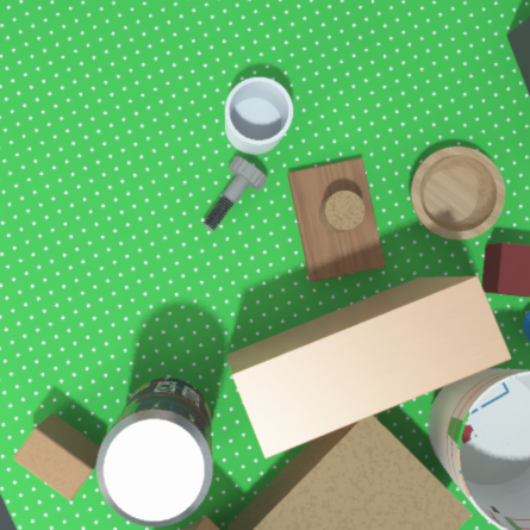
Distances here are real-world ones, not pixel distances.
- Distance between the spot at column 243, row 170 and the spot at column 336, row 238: 7 cm
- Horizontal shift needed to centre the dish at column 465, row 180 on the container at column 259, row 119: 13 cm
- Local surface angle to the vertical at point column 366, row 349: 90 deg
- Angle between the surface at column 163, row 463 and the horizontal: 0 deg
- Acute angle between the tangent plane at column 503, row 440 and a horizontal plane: 0 deg
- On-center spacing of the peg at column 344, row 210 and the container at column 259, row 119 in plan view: 8 cm
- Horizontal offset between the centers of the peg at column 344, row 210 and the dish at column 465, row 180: 7 cm
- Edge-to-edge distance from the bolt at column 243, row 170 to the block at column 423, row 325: 7 cm
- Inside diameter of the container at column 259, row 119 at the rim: 3 cm
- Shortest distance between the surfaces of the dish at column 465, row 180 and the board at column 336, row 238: 2 cm
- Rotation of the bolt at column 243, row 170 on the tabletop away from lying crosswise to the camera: 54 deg
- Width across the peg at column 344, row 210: 2 cm
